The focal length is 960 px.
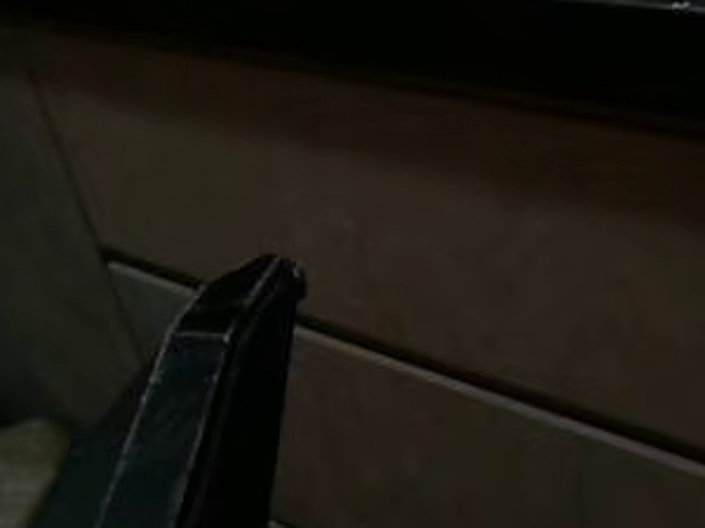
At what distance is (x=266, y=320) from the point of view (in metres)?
0.094

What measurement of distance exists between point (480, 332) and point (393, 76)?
130 mm

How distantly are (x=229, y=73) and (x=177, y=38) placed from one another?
0.093ft

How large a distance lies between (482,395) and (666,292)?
132mm

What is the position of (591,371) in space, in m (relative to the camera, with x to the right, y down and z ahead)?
(0.104, 0.047, 0.418)

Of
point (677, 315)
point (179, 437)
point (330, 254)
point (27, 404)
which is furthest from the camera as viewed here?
point (27, 404)

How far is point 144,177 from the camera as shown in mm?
557

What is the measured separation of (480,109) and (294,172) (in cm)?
12.5

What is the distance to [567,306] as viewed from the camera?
0.404 m

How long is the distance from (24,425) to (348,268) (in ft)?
1.595

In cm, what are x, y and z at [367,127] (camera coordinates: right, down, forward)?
(0.7, -6.0, 41.9)

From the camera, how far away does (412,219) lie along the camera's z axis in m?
0.435

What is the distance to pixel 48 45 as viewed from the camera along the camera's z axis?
0.542 m

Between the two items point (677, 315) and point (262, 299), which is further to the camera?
point (677, 315)

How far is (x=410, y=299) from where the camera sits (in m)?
0.468

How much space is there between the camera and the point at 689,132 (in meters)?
0.319

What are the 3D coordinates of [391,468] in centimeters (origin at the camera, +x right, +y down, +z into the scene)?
(2.3, 11.5, 56.3)

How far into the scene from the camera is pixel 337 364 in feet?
1.765

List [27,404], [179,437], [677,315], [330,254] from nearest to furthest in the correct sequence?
1. [179,437]
2. [677,315]
3. [330,254]
4. [27,404]

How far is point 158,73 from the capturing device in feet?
1.617

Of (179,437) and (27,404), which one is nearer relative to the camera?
(179,437)

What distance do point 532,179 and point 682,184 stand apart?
0.208 feet
